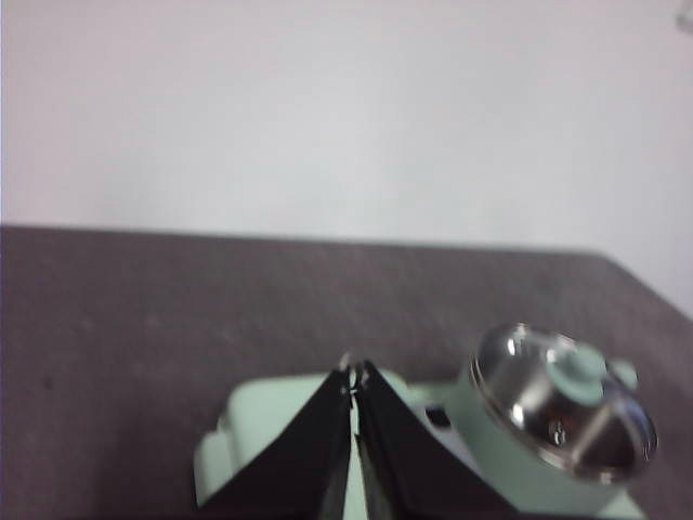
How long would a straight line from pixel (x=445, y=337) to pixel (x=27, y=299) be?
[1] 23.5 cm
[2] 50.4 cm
[2] 50.4 cm
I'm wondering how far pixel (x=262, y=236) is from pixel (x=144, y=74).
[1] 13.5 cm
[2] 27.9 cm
[2] 27.9 cm
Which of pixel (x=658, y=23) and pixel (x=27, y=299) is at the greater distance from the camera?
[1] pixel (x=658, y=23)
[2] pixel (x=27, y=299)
[1] pixel (x=658, y=23)
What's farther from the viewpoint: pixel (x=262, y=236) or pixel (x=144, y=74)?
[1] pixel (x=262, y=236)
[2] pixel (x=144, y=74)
[1] pixel (x=262, y=236)
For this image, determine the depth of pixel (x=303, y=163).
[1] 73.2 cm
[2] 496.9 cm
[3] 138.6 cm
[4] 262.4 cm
[1] 73.2 cm
